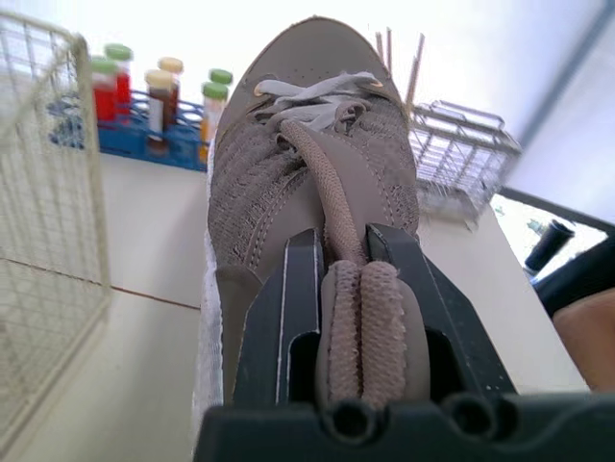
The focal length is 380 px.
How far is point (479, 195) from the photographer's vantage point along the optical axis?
0.53m

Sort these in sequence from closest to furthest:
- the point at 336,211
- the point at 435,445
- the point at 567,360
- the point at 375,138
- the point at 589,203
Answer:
the point at 435,445, the point at 336,211, the point at 375,138, the point at 567,360, the point at 589,203

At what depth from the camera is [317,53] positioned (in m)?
0.20

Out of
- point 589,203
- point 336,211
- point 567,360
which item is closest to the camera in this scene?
point 336,211

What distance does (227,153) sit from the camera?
0.15 metres

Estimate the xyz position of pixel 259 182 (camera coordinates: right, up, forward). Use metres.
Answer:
(-0.016, 0.017, 0.126)

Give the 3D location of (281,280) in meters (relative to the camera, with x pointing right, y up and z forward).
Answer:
(-0.005, -0.009, 0.072)

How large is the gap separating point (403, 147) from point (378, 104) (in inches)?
1.30

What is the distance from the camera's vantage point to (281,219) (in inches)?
4.27

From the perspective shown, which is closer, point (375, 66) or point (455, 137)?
point (375, 66)

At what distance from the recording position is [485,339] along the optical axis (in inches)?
2.37

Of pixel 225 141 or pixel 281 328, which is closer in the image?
pixel 281 328

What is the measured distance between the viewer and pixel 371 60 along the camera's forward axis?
7.82 inches

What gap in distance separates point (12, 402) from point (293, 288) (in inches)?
11.35

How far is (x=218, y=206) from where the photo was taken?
0.13m

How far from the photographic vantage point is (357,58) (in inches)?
7.80

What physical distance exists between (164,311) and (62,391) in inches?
3.83

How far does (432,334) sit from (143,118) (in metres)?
0.54

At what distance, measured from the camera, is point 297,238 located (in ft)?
0.30

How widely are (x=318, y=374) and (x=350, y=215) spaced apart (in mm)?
46

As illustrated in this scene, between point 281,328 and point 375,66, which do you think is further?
point 375,66

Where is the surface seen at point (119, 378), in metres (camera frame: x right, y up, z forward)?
(-0.146, -0.113, 0.286)

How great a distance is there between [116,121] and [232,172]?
0.44 metres
